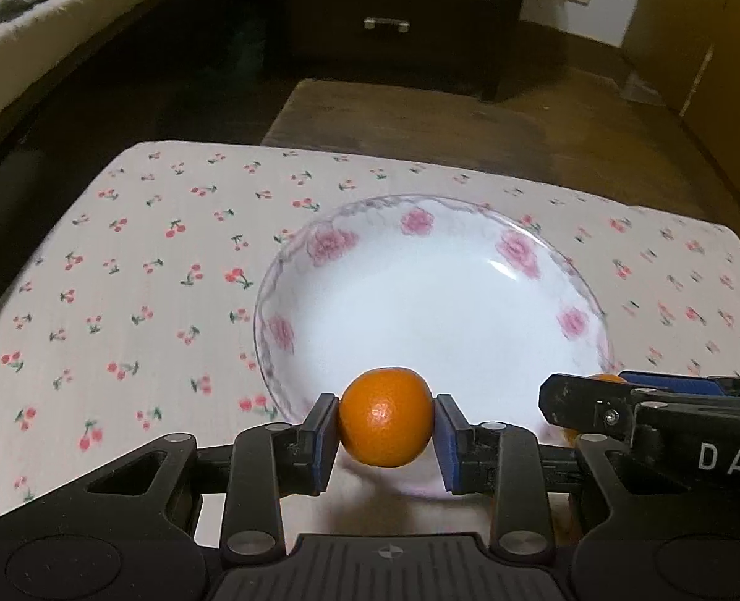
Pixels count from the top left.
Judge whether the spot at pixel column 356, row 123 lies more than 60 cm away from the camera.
No
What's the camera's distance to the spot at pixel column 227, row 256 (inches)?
11.4
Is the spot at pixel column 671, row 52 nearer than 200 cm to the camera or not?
Yes
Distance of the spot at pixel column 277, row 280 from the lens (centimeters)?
24.0
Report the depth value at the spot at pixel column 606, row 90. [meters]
1.178
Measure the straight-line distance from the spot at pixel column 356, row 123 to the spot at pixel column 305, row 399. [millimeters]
305
